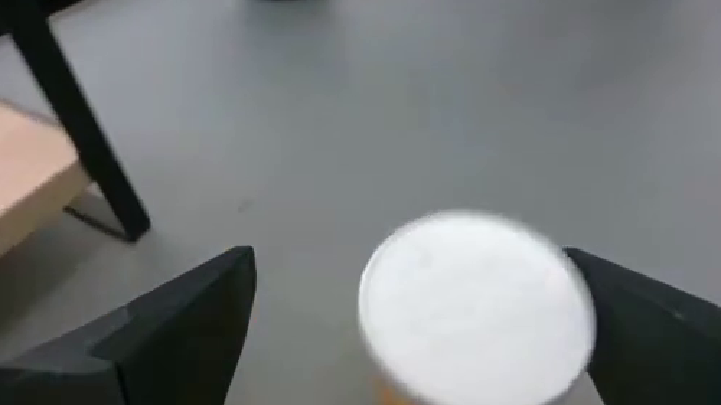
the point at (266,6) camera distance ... 323mm.
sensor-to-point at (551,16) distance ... 301mm.
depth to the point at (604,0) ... 314mm.
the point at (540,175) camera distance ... 204mm.
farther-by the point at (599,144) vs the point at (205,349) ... 135mm.
